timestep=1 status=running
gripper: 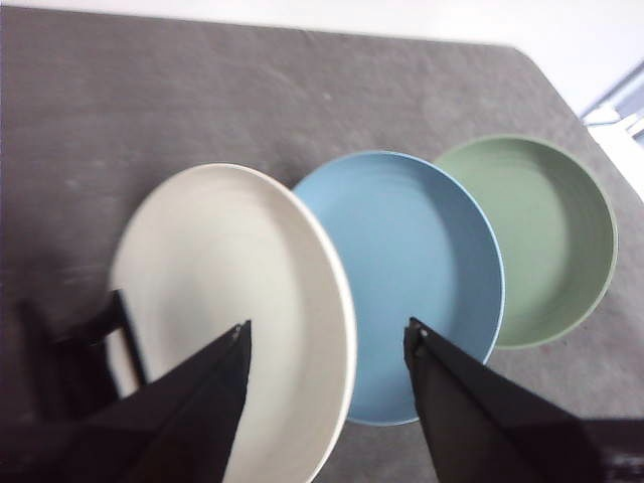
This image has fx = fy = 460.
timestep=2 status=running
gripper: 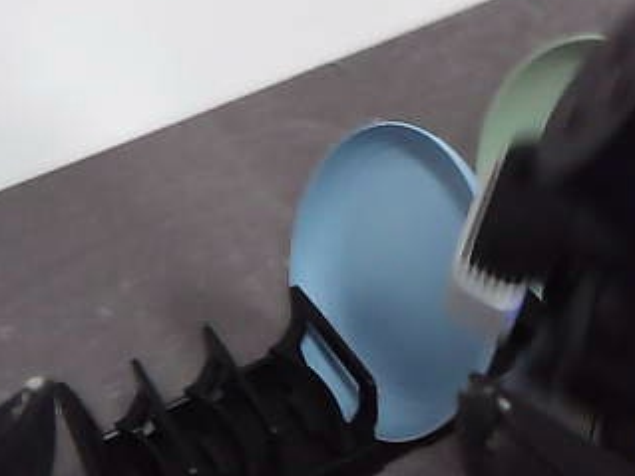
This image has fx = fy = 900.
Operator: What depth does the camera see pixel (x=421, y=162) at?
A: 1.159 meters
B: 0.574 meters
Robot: B
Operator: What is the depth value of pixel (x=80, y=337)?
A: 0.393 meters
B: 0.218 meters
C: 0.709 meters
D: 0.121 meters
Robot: C
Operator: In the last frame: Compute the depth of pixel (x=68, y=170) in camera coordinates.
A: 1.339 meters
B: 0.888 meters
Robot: B
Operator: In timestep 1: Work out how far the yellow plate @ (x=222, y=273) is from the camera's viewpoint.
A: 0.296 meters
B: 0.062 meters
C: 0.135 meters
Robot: A
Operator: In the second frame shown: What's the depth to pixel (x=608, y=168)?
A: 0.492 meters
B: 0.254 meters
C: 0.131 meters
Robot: B
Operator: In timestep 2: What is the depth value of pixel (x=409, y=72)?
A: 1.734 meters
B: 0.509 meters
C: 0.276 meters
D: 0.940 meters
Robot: D
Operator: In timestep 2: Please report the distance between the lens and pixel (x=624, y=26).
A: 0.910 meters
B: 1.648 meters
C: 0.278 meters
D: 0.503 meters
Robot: C
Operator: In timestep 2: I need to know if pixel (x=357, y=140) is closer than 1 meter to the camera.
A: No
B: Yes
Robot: B
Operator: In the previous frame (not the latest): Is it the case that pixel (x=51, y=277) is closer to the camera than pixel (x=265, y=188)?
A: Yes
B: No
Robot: B
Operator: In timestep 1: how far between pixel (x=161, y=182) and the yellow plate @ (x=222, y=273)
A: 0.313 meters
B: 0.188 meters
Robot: B
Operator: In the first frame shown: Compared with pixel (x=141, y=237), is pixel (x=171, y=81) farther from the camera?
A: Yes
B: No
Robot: A
